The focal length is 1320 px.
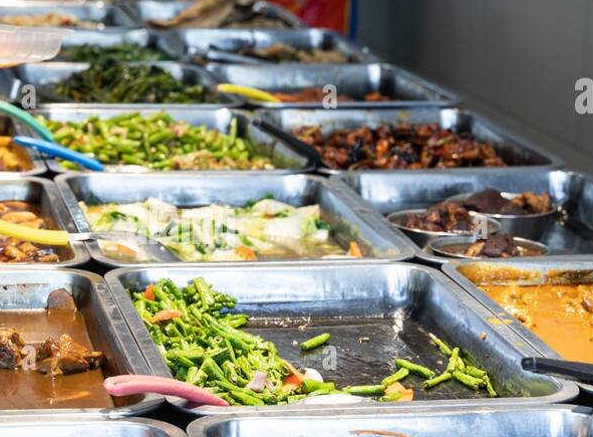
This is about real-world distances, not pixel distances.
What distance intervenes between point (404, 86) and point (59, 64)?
1141 mm

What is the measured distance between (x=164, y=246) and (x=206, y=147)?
81 centimetres

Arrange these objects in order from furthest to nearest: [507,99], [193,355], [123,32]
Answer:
[507,99] > [123,32] > [193,355]

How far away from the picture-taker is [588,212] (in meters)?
3.39

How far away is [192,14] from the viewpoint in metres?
5.15

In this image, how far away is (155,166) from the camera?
346cm

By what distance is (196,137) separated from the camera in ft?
12.1

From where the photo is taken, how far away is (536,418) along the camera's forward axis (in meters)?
2.05

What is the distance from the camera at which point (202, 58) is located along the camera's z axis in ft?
15.1

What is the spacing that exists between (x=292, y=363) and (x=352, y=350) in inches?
5.8

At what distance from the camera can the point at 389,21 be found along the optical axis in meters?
7.46

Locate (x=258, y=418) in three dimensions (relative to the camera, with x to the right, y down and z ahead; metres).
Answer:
(-0.06, 0.30, 1.95)

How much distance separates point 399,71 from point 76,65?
42.5 inches

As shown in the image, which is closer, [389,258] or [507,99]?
[389,258]

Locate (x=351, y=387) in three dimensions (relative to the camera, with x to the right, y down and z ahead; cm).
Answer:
(10, 29, 230)

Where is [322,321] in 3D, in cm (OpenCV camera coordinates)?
(5, 21, 265)

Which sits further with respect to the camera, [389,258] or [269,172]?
[269,172]

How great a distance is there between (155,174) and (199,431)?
144cm

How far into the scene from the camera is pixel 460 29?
6454mm

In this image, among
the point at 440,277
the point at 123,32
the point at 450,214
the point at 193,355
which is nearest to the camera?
the point at 193,355

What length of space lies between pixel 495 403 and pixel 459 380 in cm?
28

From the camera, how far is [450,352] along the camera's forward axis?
246 centimetres
